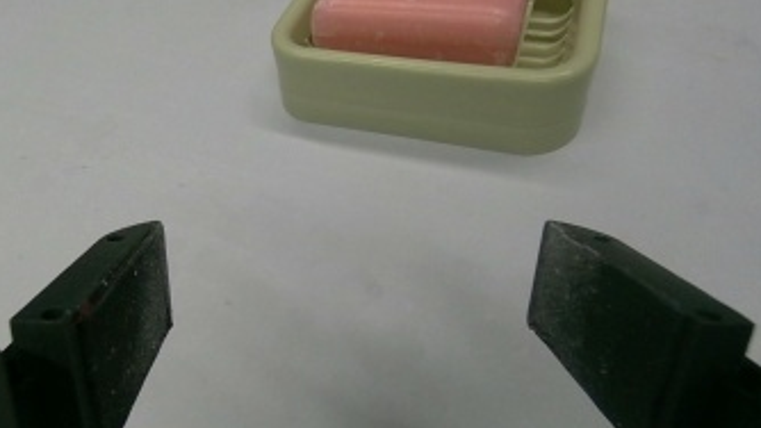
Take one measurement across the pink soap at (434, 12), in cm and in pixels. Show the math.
True span ~ 7.6 cm
Opposite edges: (313, 12), (525, 12)
Apparent span = 525 - 313 = 212 px
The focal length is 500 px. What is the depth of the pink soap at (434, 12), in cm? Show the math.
Depth = focal length * true span / apparent span = 500 * 7.6 / 212 = 17.9 cm
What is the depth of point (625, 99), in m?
0.191
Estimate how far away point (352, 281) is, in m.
0.167
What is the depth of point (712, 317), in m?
0.065
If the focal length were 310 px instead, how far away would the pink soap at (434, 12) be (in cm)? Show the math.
Depth = focal length * true span / apparent span = 310 * 7.6 / 212 = 11.1 cm
